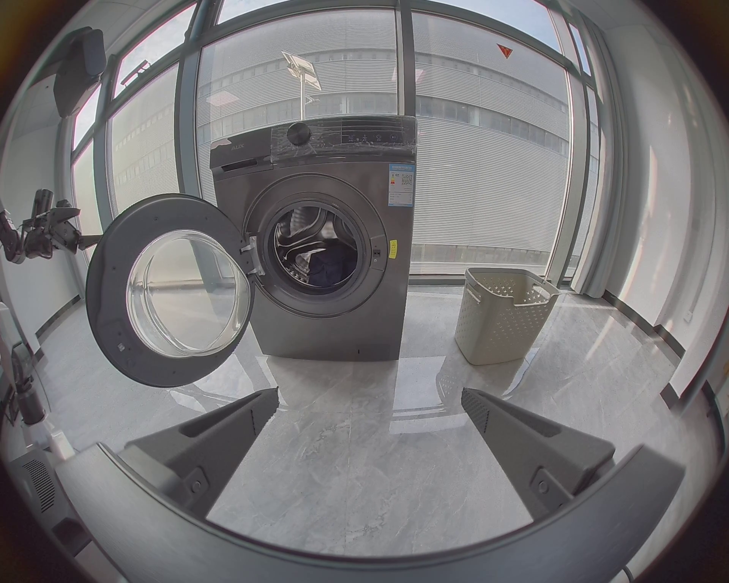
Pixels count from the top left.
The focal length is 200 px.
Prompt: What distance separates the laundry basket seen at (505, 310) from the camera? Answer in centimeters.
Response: 59.6 cm

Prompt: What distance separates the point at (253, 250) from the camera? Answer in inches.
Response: 22.0 in

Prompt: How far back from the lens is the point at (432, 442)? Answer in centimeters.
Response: 49.2 cm

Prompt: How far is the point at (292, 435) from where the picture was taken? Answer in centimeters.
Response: 51.5 cm

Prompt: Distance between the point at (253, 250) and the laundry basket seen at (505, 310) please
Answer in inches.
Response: 33.7 in

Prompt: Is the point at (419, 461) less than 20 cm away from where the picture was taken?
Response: no

